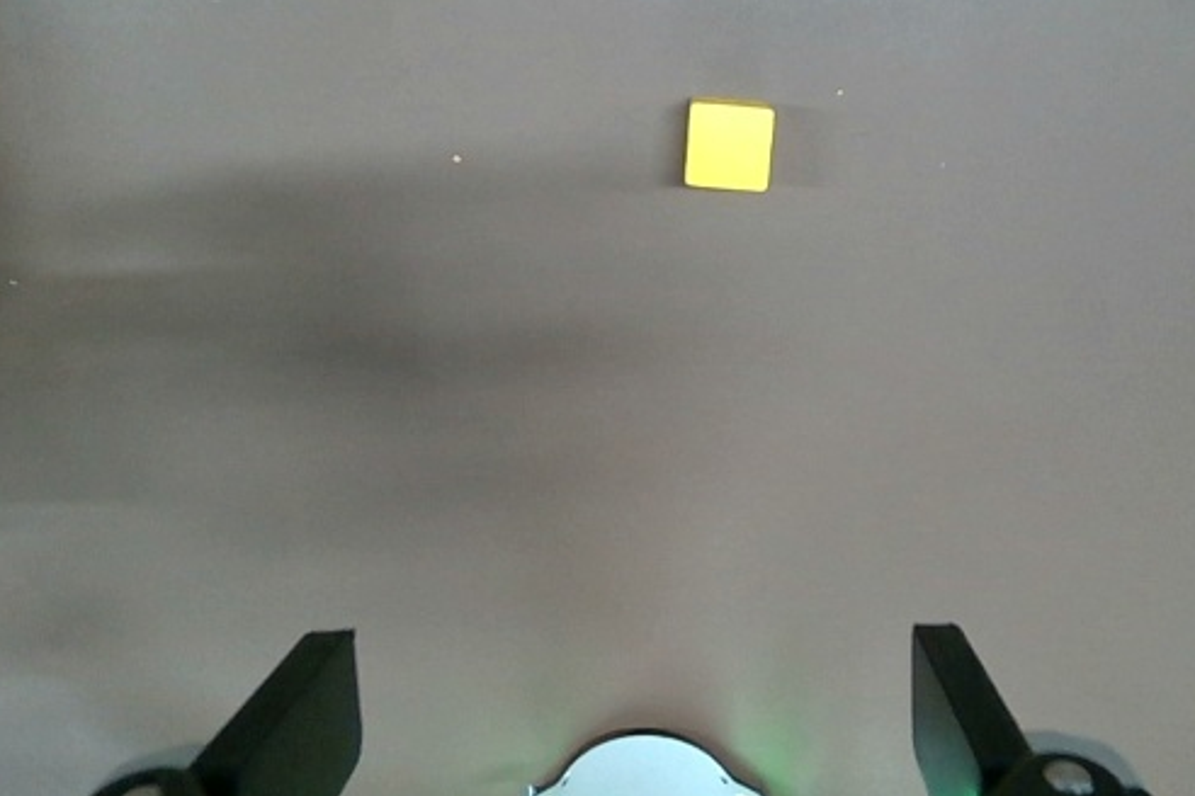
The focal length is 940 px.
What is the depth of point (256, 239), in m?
0.627
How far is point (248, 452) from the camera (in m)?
0.674
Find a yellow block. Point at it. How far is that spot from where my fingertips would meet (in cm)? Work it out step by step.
Where the fingertips would meet: at (636, 644), depth ~ 16.4 cm
Yellow block: at (727, 129), depth ~ 56.0 cm
Ahead = object depth - fingertip depth = 56.0 - 16.4 = 39.6 cm
Right of the fingertips ~ 2.8 cm
Down from the fingertips ~ -16.2 cm
Total distance = sqrt(ahead**2 + right**2 + down**2) = sqrt(39.6**2 + 2.8**2 + (-16.2)**2) = 42.9 cm
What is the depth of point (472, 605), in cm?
71.1
